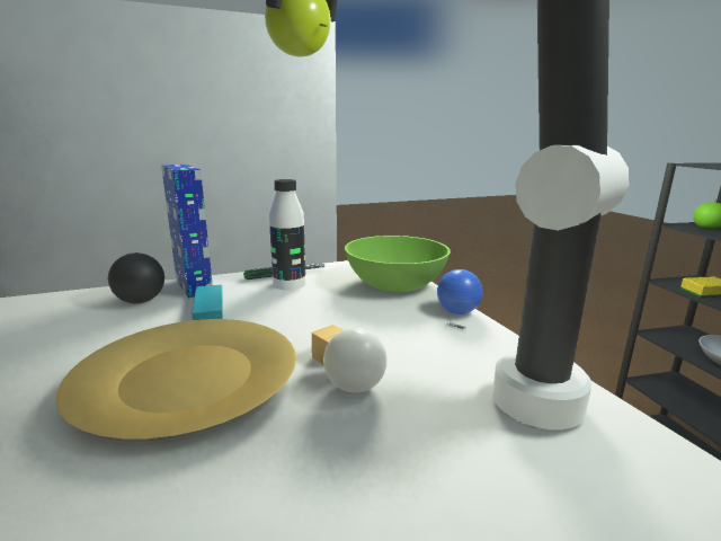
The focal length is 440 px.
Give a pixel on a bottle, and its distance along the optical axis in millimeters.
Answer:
(287, 237), 607 millimeters

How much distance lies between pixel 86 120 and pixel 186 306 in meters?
0.534

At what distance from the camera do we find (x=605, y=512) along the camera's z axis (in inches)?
10.72

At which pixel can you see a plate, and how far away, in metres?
[176,379], 0.401 metres

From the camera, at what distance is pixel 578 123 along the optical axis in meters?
0.289

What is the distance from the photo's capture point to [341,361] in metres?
0.364

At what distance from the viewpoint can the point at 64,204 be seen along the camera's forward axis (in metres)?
0.878

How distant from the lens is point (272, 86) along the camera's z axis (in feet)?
3.137

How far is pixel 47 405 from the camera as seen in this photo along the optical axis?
14.54 inches

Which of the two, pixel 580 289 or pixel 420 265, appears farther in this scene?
pixel 420 265

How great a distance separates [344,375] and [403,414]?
59 mm

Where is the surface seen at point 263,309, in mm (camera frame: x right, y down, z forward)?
(-126, 50, 565)

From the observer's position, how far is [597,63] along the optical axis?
11.08 inches

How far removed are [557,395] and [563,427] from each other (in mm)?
30

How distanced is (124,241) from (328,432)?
791 mm

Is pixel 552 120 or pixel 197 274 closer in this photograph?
pixel 552 120

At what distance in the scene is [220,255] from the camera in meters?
1.023

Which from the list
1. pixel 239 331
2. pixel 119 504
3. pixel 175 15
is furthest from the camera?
pixel 175 15

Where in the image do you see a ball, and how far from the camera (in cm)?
[460,291], 52.5 cm

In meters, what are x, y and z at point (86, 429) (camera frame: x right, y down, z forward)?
(-0.200, 0.116, 0.318)
